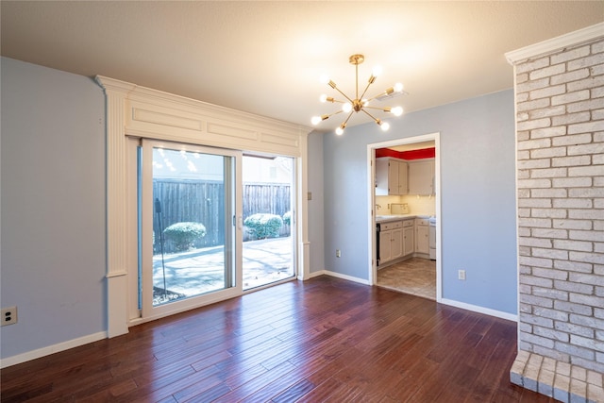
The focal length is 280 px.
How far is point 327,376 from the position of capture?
2.09 metres

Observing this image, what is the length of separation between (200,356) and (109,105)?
2490 mm

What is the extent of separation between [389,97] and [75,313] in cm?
382

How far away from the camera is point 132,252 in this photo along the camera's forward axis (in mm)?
2961

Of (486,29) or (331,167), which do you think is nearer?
(486,29)

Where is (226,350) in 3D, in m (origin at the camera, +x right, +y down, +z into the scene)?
(-0.67, 1.31, 2.45)

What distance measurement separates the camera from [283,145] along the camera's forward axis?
14.1ft

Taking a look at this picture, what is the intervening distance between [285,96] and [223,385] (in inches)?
111

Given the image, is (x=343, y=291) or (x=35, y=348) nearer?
(x=35, y=348)

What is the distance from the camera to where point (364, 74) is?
2.61m

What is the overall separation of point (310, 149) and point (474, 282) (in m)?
3.00

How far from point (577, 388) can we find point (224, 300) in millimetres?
3361

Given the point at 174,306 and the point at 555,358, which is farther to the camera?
the point at 174,306

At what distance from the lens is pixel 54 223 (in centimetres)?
245

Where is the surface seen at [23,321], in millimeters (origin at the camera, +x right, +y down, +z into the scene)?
(-2311, 993, 2307)

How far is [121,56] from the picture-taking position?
88.9 inches

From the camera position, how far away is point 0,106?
2.22m

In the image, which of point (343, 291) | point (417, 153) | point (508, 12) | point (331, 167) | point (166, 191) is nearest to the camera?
point (508, 12)

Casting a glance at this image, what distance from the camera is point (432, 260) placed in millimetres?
5672

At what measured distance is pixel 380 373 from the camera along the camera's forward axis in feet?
6.97

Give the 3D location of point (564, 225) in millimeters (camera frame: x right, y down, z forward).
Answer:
(1948, 175, 2062)

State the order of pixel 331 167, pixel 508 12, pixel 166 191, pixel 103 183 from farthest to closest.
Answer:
pixel 331 167, pixel 166 191, pixel 103 183, pixel 508 12

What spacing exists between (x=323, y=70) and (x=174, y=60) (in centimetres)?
128
